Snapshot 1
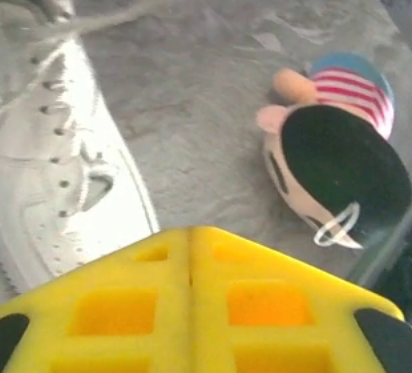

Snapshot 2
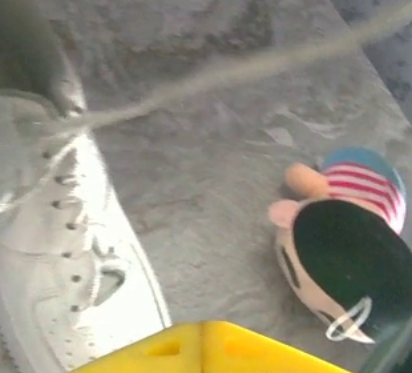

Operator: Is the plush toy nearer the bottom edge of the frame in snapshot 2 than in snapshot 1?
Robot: yes
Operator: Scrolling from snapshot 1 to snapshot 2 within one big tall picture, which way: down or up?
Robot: up
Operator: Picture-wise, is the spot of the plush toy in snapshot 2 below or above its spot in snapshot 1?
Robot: below
